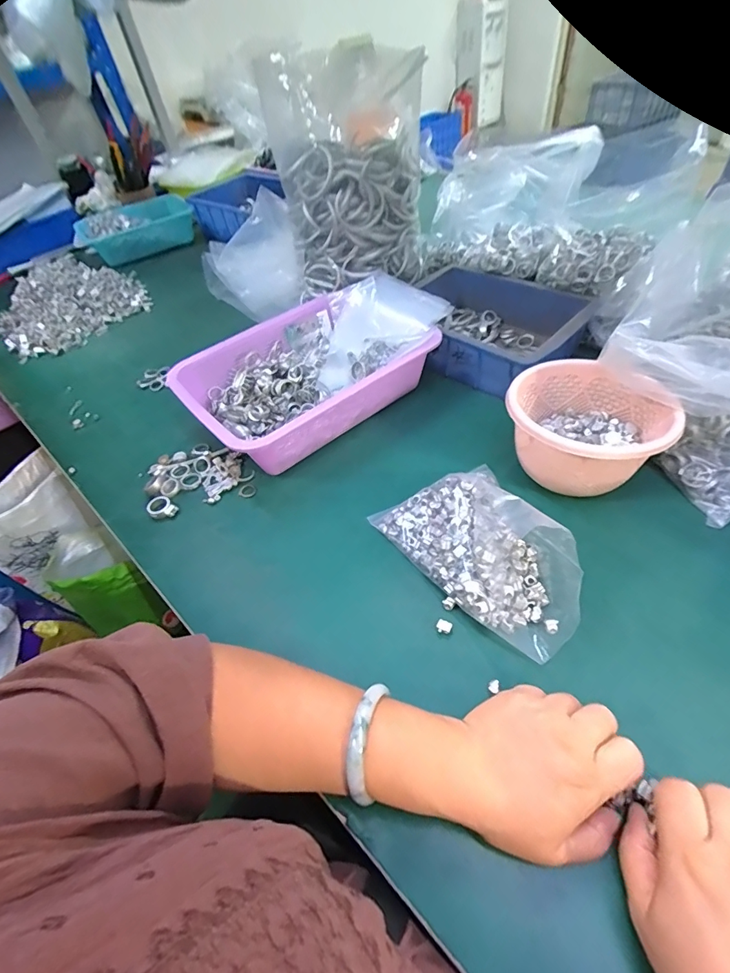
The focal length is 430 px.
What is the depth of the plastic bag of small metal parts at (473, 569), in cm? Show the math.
Edge pixels: (397, 504), (570, 638)
Physical span: about 20.4 cm
Span in the image = sqrt((570 - 397)^2 + (638 - 504)^2) = 219 px
Depth = focal length * physical span / span in the image = 430 * 20.4 / 219 = 40.1 cm
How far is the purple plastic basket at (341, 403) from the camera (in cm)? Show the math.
Edge pixels: (236, 451), (435, 325)
Physical span: about 31.3 cm
Span in the image = sqrt((435 - 236)^2 + (451 - 325)^2) = 236 px
Depth = focal length * physical span / span in the image = 430 * 31.3 / 236 = 57.0 cm
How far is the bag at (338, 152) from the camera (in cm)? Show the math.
Edge pixels: (338, 42), (338, 290)
Physical span: about 36.1 cm
Span in the image = 290 - 42 = 248 px
Depth = focal length * physical span / span in the image = 430 * 36.1 / 248 = 62.6 cm
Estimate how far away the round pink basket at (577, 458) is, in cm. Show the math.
Edge pixels: (508, 414), (685, 414)
Physical span: about 18.0 cm
Span in the image = 685 - 508 = 177 px
Depth = focal length * physical span / span in the image = 430 * 18.0 / 177 = 43.7 cm
